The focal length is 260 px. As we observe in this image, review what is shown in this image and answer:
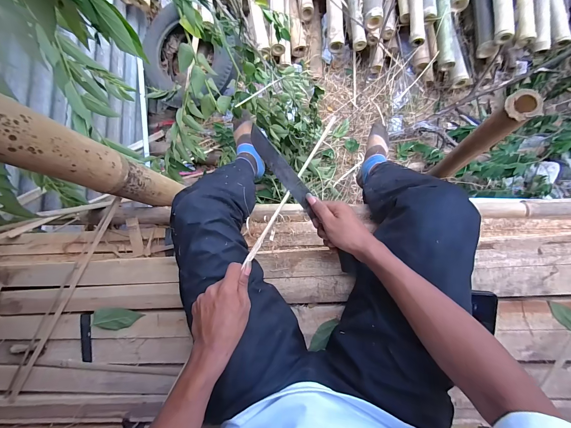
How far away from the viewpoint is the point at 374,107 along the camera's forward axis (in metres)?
1.27

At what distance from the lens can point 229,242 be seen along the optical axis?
0.45m

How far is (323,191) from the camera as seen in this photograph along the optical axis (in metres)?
1.17

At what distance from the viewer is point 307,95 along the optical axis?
1.30m

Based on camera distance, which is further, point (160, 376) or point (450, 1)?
point (450, 1)

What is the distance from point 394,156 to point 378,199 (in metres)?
0.80

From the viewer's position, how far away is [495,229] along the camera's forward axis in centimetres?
54.7

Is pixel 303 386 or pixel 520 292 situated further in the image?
pixel 520 292

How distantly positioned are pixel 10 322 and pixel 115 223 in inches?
11.57

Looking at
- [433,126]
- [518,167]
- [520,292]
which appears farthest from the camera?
[433,126]

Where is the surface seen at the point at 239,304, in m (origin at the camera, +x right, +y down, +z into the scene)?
(-0.066, 0.130, 0.374)

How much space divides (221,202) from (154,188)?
0.19 meters

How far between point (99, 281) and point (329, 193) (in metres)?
0.90

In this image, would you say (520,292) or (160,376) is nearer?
(520,292)

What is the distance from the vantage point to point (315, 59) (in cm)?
136.0

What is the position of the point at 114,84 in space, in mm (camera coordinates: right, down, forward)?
(-382, -290, 582)

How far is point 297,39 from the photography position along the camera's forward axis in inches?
50.90

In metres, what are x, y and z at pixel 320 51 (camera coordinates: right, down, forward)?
(0.185, -0.852, 1.364)

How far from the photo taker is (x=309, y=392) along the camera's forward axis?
37.1 cm

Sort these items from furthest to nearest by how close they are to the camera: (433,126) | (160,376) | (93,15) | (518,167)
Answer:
(433,126) > (518,167) > (160,376) > (93,15)

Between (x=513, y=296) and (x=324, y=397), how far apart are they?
1.206ft

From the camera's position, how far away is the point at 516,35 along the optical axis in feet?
3.48

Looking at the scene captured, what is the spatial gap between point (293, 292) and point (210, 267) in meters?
0.17
